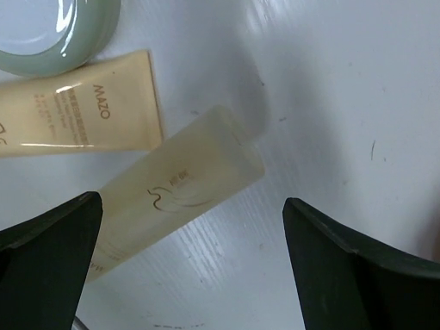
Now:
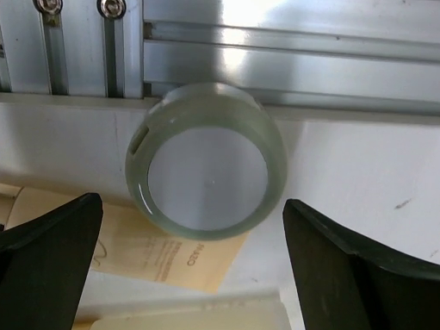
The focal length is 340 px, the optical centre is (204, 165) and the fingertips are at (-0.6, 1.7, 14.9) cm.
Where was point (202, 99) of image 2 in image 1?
out of view
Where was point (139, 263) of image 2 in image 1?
[45, 129]
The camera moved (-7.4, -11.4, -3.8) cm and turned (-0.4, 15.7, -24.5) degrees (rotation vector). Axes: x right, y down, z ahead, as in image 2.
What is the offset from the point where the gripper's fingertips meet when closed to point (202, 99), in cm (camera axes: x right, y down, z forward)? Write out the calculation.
In image 1: out of view, so can't triangulate
Depth by eye ≈ 14.1 cm
Right of the camera = (x - centre x) * depth / focal length = (202 - 204) * 14.1 / 340 = -0.1 cm
Down from the camera = (y - centre y) * depth / focal length = (99 - 165) * 14.1 / 340 = -2.7 cm
Offset = (right, down, depth) - fingertips = (-0.1, -2.7, 14.1) - (-0.6, 1.7, 14.9) = (0.5, -4.4, -0.8) cm
Between the fingers? no
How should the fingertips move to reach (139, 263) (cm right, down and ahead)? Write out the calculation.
In image 1: (45, 129)
Lens distortion: small
With the camera's turn undone = (45, 129) rotated by (0.4, -15.7, 24.5) degrees = (-48, 24)
Disparity in y = 24 - 263 = -239 px
Pixels from centre = 24 - 165 = -141 px
Depth = (focal length * move down - pixels from centre * move ahead) / disparity = (340 * (-11.4) - (-141) * (-3.8)) / (-239) = (-3876 - 535.8) / (-239) = -4411.8 / (-239) = 18.5 cm
Right of the camera = (x - centre x) * depth / focal length = (139 - 204) * 18.5 / 340 = -3.5 cm
Down from the camera = (y - centre y) * depth / focal length = (263 - 165) * 18.5 / 340 = 5.3 cm
Offset = (right, down, depth) - fingertips = (-3.5, 5.3, 18.5) - (-0.6, 1.7, 14.9) = (-2.9, 3.6, 3.6) cm
Between the fingers? no
